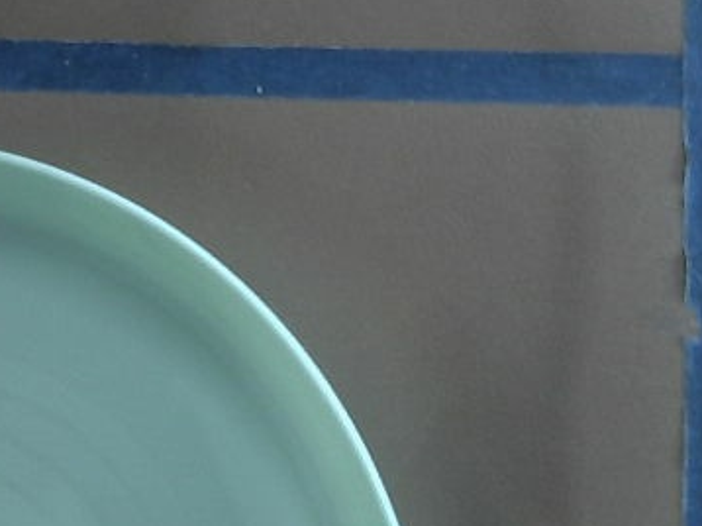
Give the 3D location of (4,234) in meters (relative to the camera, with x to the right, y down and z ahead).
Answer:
(-0.063, -0.005, 0.162)

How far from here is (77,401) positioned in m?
0.16

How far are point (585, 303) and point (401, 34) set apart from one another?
0.06 meters

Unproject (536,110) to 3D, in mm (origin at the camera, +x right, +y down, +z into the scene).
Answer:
(35, -28, 170)

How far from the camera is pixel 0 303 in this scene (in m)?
0.16

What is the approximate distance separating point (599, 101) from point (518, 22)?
0.02m

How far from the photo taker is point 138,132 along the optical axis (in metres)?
0.17

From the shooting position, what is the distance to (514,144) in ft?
0.56

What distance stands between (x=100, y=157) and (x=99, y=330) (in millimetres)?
33

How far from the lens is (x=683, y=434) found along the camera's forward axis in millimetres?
168

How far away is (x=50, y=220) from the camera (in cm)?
16.0

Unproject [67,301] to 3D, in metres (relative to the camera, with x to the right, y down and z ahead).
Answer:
(-0.051, 0.007, 0.164)

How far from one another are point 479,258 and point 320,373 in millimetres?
37

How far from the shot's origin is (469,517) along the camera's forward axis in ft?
0.55

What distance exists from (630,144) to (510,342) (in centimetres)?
4.3

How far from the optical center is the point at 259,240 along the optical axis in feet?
0.56

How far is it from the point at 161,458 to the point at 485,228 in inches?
2.83

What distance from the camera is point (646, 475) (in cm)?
16.8
